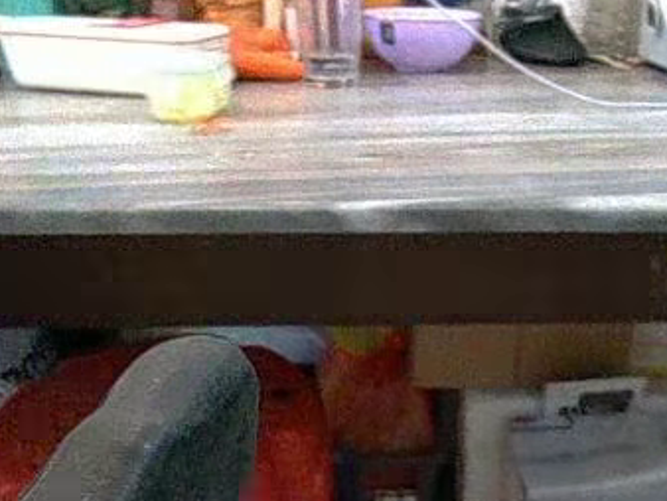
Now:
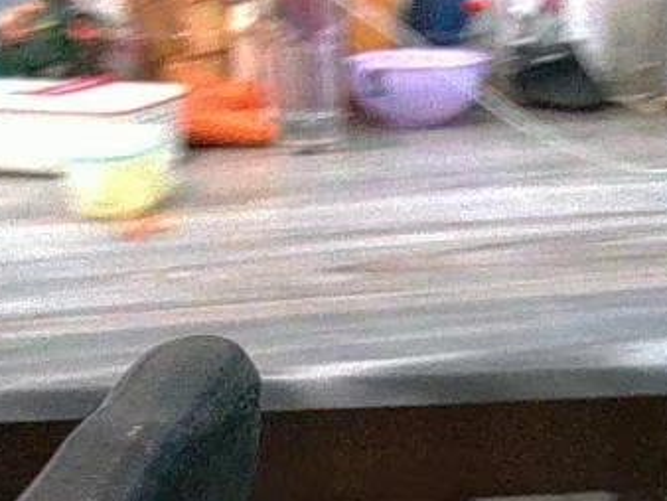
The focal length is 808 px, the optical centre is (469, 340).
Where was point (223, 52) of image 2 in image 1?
[256, 3]
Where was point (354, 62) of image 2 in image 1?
[368, 15]
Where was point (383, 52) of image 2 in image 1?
[392, 8]
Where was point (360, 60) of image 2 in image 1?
[373, 14]
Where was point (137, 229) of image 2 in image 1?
[203, 128]
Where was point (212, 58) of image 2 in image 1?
[246, 8]
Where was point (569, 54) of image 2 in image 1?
[553, 16]
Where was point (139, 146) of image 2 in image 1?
[204, 66]
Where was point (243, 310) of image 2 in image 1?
[296, 174]
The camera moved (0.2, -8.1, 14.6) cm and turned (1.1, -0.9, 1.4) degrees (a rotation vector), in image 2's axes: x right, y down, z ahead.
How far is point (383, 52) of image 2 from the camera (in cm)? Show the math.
Match in image 1: (392, 8)
Lens distortion: small
With the camera's turn undone = (392, 8) rotated by (-1.1, 0.9, -1.4) degrees = (398, 28)
Disparity in y = 28 - 52 = -24 px
Pixels from centre = 28 - 340 = -312 px
Depth = (focal length · move down - pixels from centre · move ahead) / disparity = (808 · (-8.1) - (-312) · 14.6) / (-24) = (-6544.8 - (-4555.2)) / (-24) = -1989.6 / (-24) = 82.9 cm
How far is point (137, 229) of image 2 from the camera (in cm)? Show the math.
Match in image 1: (203, 128)
Lens distortion: small
With the camera's turn undone = (203, 128) rotated by (-1.1, 0.9, -1.4) degrees = (213, 152)
Disparity in y = 152 - 229 = -77 px
Pixels from centre = 152 - 340 = -188 px
Depth = (focal length · move down - pixels from centre · move ahead) / disparity = (808 · (-8.1) - (-188) · 14.6) / (-77) = (-6544.8 - (-2744.8)) / (-77) = -3800 / (-77) = 49.4 cm
